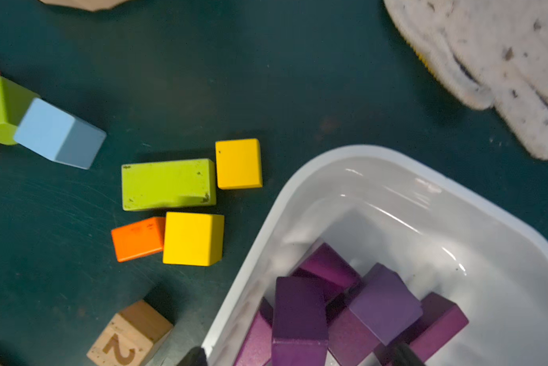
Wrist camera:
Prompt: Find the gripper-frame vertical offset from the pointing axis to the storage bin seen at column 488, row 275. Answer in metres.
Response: 0.030 metres down

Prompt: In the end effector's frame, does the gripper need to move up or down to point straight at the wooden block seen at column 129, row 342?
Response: down

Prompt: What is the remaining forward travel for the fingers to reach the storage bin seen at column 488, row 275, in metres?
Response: ~0.084 metres

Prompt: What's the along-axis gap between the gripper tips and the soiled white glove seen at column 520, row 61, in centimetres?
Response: ~16.0 centimetres

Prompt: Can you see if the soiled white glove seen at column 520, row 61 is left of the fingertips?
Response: no

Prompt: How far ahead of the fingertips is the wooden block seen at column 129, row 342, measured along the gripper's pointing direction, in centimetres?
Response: ~4.8 centimetres

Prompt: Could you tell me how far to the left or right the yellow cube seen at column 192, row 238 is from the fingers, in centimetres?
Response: 6.4 centimetres left

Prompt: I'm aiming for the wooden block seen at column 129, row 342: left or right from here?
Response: left

